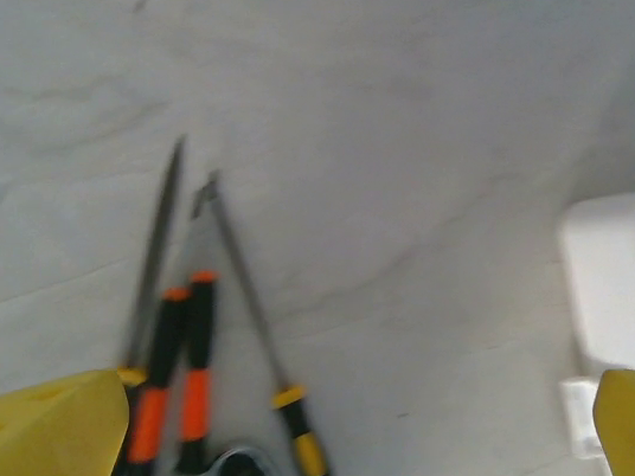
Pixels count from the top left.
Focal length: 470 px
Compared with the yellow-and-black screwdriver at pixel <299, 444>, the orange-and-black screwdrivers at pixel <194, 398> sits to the left in the photo.
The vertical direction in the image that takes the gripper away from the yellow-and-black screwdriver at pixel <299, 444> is up.
